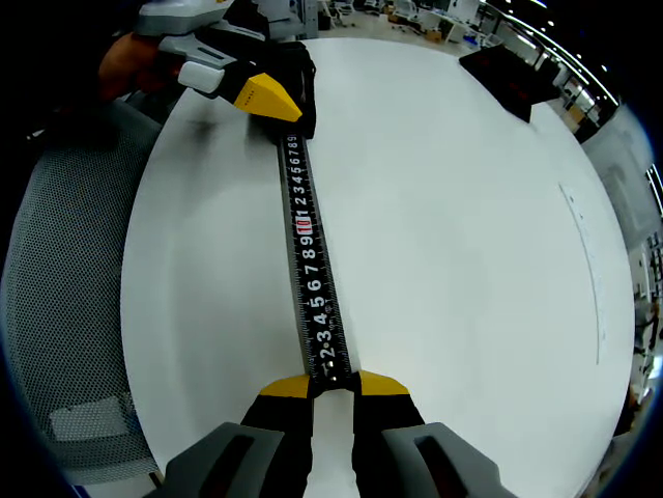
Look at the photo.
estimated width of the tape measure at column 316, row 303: 2 cm
